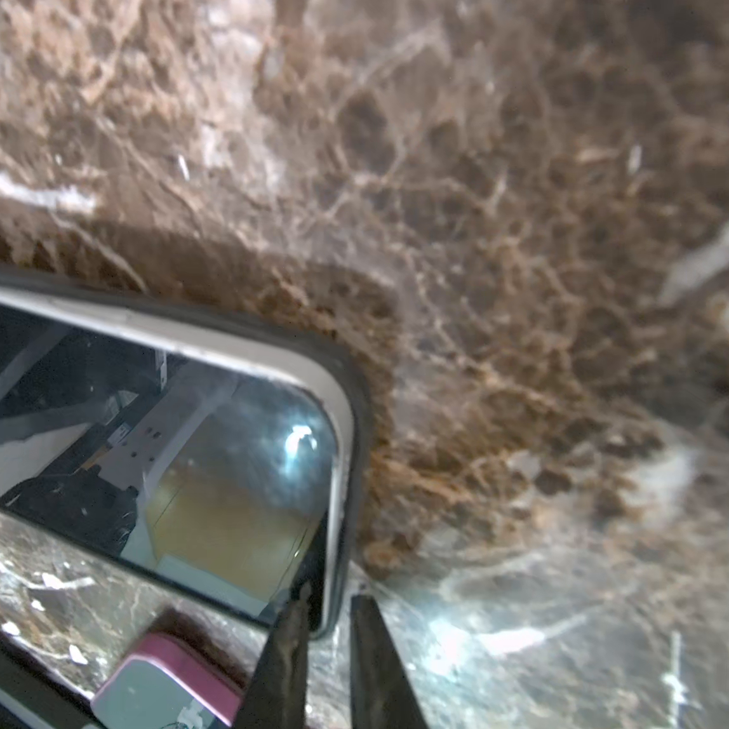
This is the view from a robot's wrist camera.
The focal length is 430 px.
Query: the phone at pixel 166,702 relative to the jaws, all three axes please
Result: left 51 millimeters / down 60 millimeters / forward 17 millimeters
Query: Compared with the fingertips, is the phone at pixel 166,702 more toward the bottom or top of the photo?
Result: bottom
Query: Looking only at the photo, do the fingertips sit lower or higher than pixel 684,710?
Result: higher
